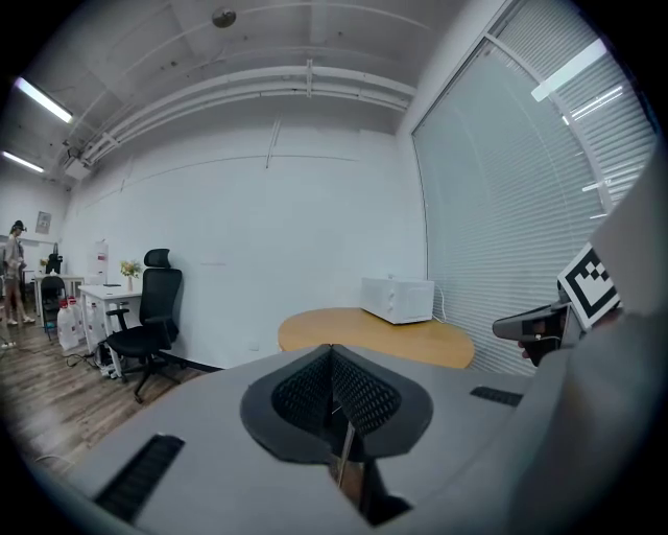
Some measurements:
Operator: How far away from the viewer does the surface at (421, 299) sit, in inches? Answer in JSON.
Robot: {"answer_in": 31.1}
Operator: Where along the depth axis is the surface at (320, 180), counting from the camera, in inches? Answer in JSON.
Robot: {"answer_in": 48.1}
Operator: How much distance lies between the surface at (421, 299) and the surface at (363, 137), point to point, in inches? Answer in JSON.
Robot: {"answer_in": 61.5}
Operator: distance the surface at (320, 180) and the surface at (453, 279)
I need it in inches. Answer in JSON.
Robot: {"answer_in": 48.7}
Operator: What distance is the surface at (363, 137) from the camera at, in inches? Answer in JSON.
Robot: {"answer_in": 49.9}
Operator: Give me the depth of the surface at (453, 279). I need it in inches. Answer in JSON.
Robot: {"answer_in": 32.1}
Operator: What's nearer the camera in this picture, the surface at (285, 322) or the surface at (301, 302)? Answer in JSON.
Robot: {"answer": "surface at (285, 322)"}
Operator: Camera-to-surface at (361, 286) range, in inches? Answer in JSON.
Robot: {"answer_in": 47.5}
